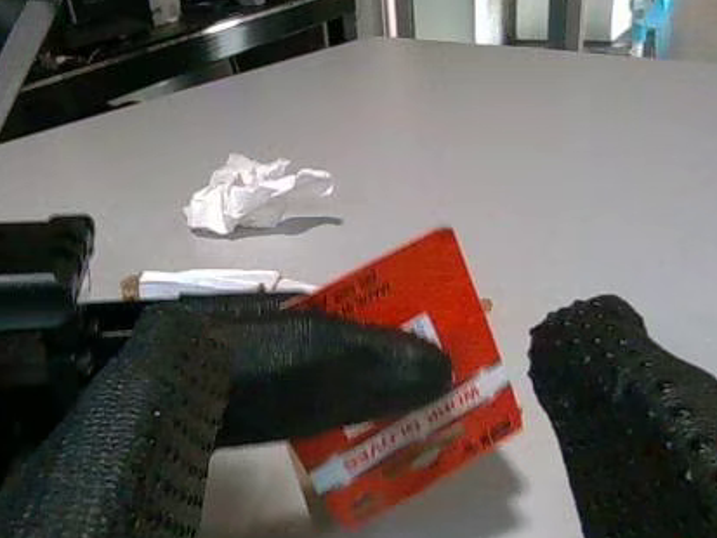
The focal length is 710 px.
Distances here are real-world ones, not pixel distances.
Tell me the distance between the spot at 473,426 and the spot at 445,462.

roughly 0.014m

Tell me the distance between the red card located at 436,285 and the spot at 408,275.

roughly 0.008m

Tell me the distance between the spot at 547,519 and the spot at 174,410.

roughly 0.164m

Tell me the distance between the spot at 9,528 and the spot at 176,417.

roughly 0.021m

is the red card located at 436,285 further away than 0.3m from cam
True or false?

false

Does the spot at 445,462 or the spot at 9,528 sit farther from the camera?

The more distant is the spot at 445,462.

How far is the spot at 547,519 from where the picture was taken?

Its depth is about 0.209m.

Give me the depth of the spot at 408,275.

That's 0.172m.

